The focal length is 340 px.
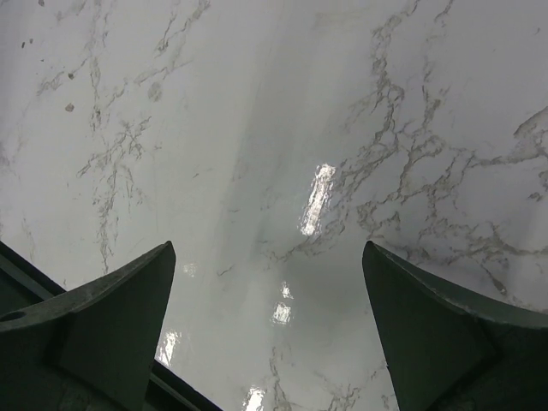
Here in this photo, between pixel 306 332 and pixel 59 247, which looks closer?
pixel 306 332

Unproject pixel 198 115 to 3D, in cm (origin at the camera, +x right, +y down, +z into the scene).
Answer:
(-4.6, -5.6, 20.7)

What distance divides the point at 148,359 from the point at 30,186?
0.820 ft

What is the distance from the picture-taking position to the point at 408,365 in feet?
0.335

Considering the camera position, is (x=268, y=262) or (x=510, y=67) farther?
(x=268, y=262)

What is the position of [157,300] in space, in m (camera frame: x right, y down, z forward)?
(-0.044, 0.036, 0.127)

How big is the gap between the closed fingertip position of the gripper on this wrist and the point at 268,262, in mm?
36

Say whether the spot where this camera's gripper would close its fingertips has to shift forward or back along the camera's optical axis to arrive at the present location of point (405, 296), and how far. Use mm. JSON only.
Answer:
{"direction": "back", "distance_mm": 45}

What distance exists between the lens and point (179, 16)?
215mm

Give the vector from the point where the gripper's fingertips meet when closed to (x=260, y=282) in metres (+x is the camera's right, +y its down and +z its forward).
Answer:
(-0.005, 0.022, 0.037)

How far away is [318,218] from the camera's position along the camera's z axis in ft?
0.562

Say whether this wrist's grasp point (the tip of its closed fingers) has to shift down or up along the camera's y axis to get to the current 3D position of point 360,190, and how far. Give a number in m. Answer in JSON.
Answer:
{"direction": "up", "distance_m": 0.028}

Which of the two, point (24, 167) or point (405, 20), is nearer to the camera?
point (405, 20)

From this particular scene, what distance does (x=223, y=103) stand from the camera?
19.8 cm

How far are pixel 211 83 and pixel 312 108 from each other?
0.069 metres

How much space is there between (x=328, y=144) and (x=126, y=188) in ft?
0.485

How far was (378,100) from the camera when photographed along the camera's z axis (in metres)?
0.159

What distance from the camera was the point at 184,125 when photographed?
21.2 cm

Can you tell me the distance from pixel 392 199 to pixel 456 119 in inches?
1.72

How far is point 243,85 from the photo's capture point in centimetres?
19.2

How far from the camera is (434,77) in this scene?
5.82 inches

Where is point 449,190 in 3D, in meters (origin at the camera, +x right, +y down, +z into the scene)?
(0.077, -0.007, 0.145)

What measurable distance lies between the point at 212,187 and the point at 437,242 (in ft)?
0.409

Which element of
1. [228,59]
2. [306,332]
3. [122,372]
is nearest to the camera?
[122,372]

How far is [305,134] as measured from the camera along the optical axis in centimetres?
17.5

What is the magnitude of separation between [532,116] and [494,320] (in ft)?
0.346

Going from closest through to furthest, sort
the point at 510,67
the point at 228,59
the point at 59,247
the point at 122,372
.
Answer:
the point at 122,372 < the point at 510,67 < the point at 228,59 < the point at 59,247
